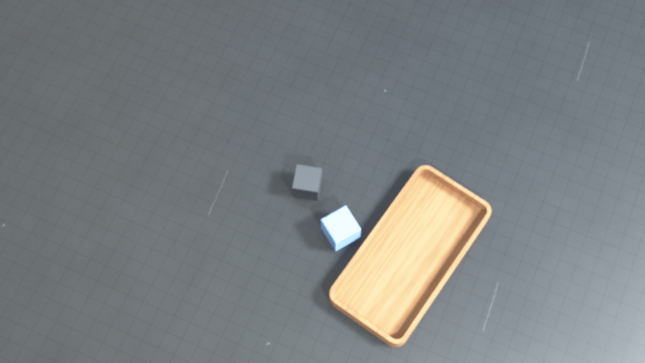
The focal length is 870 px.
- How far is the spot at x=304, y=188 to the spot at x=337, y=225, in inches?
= 1.8
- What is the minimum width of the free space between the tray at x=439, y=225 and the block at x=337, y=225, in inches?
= 0.3
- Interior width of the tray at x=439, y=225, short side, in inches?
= 2.8
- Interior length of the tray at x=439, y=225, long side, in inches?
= 5.8
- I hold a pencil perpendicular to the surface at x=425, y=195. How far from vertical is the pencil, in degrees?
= 0
